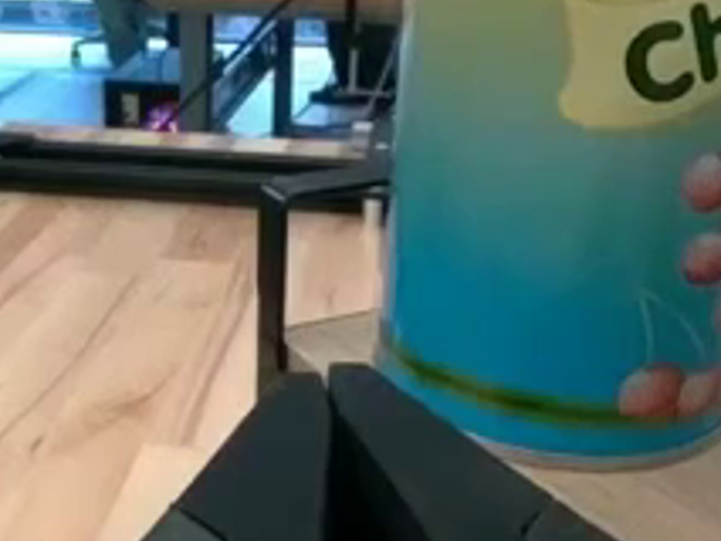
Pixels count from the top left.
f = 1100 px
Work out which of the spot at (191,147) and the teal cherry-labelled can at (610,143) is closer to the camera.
teal cherry-labelled can at (610,143)
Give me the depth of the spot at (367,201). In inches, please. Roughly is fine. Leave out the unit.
31
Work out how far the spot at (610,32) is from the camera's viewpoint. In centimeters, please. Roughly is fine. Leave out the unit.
17
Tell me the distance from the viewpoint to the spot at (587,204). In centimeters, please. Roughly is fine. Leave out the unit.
18
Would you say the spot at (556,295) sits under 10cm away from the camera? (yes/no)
No.
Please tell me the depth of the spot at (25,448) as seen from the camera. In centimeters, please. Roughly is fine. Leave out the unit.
46
